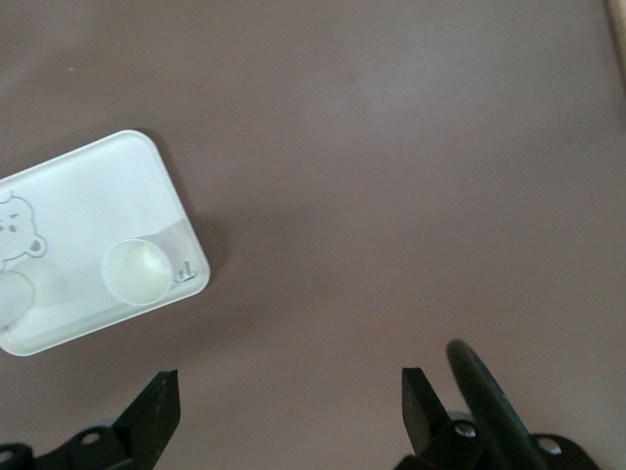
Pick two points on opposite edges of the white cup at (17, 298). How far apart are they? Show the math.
True size ≈ 5.7 cm
Edges: (17, 273), (17, 317)
Size in the image = 317 - 273 = 44 px
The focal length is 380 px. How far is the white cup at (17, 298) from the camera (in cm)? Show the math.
Depth = focal length · true size / size in the image = 380 · 5.7 / 44 = 49.2 cm
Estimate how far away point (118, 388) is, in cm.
53.0
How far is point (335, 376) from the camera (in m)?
0.530
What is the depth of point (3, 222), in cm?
47.3
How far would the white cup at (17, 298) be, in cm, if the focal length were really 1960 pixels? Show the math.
Depth = focal length · true size / size in the image = 1960 · 5.7 / 44 = 253.9 cm
